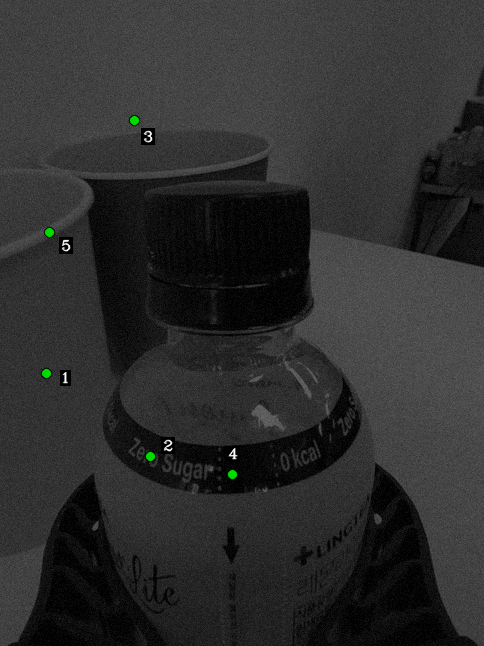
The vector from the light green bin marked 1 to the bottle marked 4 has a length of 0.19 meters.
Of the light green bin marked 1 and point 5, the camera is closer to point 5.
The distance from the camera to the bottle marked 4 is 0.08 meters.
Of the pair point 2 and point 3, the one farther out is point 3.
